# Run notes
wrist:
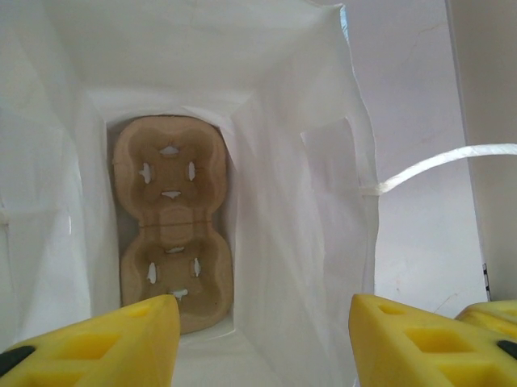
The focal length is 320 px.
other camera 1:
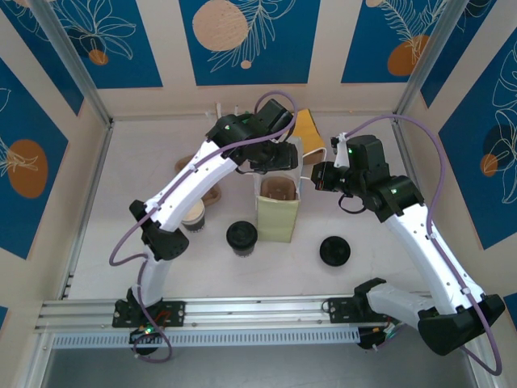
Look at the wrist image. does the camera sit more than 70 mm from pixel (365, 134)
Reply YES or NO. YES
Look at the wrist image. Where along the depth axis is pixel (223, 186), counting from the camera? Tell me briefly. Around 330 mm.
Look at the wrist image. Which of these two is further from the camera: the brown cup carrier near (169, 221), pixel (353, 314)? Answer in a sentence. The brown cup carrier near (169, 221) sits farther back.
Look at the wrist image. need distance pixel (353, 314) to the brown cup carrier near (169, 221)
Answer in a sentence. My estimate is 248 mm.
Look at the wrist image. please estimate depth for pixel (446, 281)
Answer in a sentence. Its depth is about 500 mm.
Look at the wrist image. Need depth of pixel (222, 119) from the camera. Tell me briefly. 298 mm.
